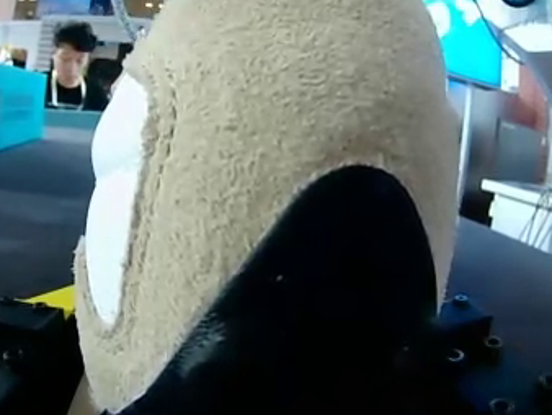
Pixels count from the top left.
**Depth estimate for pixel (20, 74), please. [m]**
Around 0.440 m.

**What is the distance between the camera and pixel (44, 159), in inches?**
It's 16.2 in away.

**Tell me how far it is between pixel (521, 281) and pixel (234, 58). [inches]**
That's roughly 10.8 in.

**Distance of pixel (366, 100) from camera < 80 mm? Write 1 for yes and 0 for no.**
1

